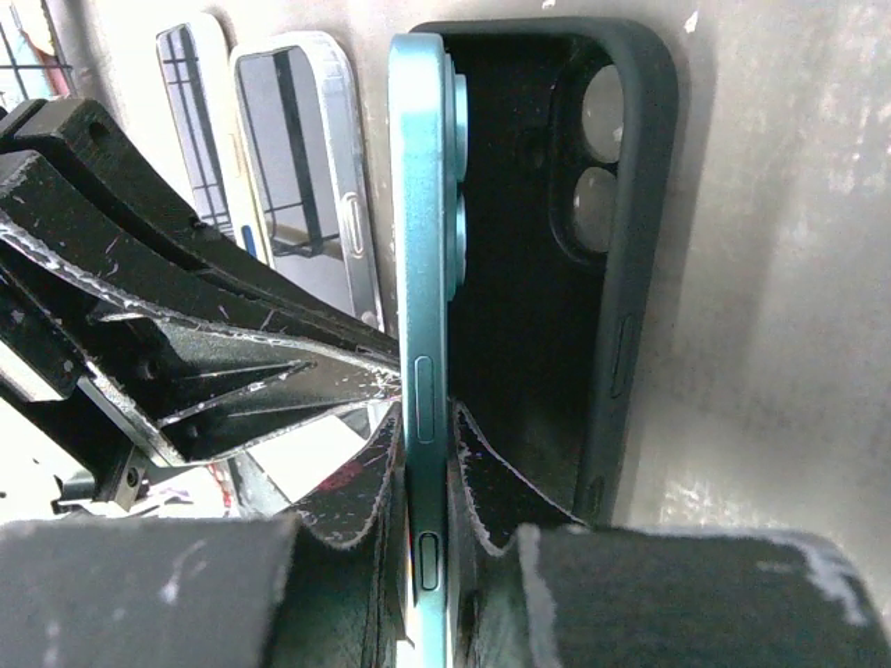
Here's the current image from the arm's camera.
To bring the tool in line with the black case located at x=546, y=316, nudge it right.
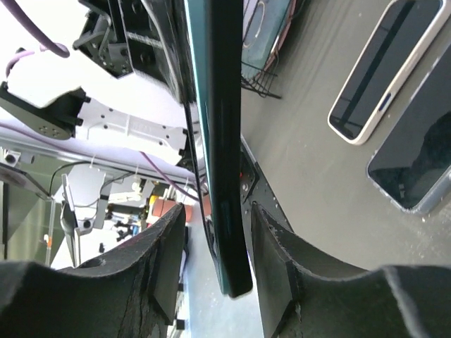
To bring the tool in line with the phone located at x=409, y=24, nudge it right.
